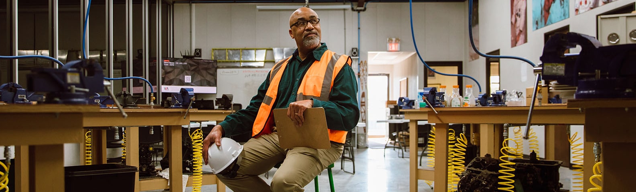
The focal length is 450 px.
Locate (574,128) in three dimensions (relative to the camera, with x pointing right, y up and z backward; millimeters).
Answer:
(3232, -413, -5842)

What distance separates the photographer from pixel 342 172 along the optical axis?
17.9ft

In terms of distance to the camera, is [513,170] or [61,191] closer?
[61,191]

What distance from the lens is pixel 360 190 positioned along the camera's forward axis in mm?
4180

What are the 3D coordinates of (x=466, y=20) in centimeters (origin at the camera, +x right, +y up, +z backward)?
(317, 161, -983)

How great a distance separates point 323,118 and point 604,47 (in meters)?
0.96

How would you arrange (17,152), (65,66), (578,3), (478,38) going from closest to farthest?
1. (65,66)
2. (17,152)
3. (578,3)
4. (478,38)

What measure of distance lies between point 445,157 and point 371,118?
12483 millimetres

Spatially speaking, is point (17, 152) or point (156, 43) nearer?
point (17, 152)

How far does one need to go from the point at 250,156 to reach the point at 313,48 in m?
0.62

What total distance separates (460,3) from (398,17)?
1.37 metres

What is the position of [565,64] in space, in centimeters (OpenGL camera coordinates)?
(70, 9, -131)

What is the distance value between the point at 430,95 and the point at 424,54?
7.00m

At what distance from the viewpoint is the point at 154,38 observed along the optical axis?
852 centimetres

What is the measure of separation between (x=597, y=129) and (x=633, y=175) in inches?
6.1

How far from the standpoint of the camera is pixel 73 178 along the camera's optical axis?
209 centimetres

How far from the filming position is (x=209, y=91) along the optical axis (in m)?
9.18

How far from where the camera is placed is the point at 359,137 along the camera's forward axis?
939cm

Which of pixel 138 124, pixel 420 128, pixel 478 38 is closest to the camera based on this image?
pixel 138 124

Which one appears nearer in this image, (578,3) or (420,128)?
(578,3)

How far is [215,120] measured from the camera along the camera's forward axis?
3.48 m

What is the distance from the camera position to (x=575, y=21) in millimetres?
6020

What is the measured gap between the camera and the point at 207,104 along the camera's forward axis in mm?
3371
